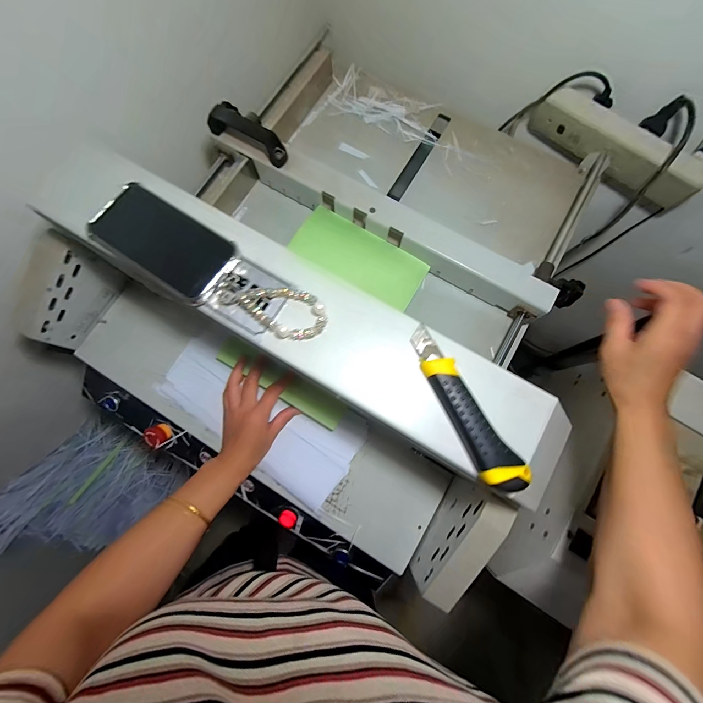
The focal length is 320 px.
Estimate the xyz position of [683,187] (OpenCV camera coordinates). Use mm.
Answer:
(547, -270, 524)

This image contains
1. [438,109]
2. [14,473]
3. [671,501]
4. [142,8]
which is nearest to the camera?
[671,501]

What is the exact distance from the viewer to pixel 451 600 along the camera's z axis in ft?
1.188

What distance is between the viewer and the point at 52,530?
877 millimetres

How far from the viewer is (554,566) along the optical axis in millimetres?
432

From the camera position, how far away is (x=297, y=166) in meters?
0.509

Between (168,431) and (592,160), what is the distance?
86.6 centimetres

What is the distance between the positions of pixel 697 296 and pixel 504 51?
0.626 meters

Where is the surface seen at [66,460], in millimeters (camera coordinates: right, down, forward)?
(-798, 306, 891)

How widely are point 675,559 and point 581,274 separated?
0.804 metres

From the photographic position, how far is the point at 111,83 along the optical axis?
15.38 inches

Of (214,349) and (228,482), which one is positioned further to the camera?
(214,349)

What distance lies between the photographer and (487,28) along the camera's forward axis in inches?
24.55

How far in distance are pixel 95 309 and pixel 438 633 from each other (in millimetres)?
1362

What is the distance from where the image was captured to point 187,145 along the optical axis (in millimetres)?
526

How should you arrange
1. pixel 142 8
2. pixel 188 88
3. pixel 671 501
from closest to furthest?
pixel 671 501, pixel 142 8, pixel 188 88

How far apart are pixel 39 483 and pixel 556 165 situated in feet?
4.674

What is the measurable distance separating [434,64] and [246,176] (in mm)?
499

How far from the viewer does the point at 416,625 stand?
1119 mm

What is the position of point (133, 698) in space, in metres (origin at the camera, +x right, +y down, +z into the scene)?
(-0.131, 0.208, 0.190)

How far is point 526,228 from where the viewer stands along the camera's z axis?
1.838 ft

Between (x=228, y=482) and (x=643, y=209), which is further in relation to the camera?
(x=643, y=209)

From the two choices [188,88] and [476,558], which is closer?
[476,558]
